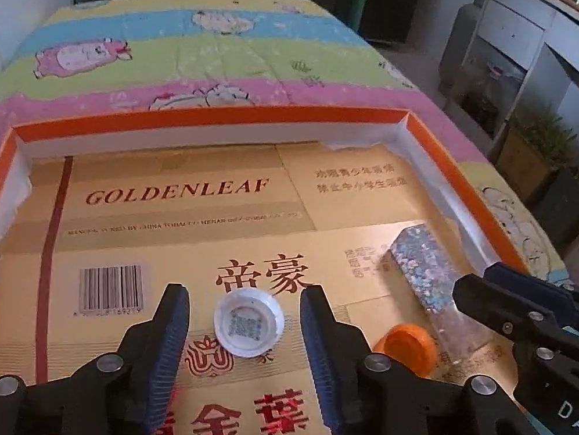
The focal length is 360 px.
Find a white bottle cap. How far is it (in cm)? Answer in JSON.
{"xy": [248, 316], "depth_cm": 15.6}
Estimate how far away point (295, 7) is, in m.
0.576
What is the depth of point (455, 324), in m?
0.156
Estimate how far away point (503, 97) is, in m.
1.160
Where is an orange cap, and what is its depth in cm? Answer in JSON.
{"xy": [406, 342], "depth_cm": 15.6}
